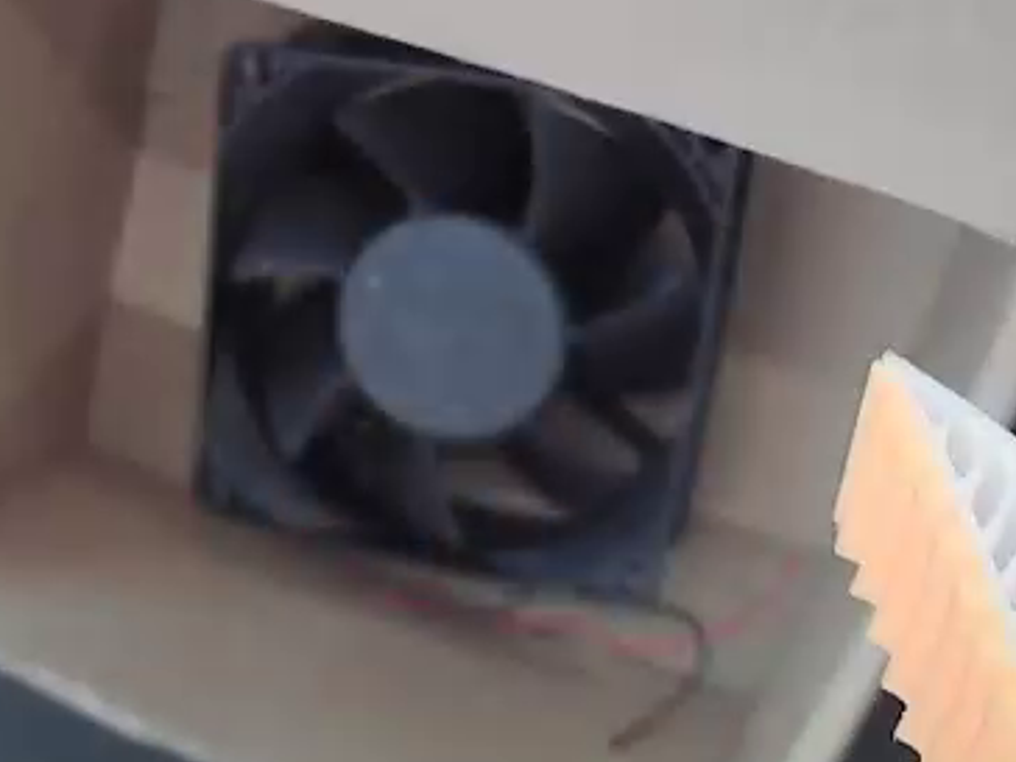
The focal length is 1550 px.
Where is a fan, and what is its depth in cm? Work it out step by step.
Location: (475, 263)
Edges: (213, 259), (712, 368)
Span in the image = √((712 − 213)² + (368 − 259)²) = 511 px
True span ≈ 9.4 cm
Distance from the camera = focal length × true span ÷ span in the image = 1550 × 9.4 ÷ 511 = 28.5 cm
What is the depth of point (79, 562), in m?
0.297
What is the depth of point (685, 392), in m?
0.270
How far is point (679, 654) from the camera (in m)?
0.291
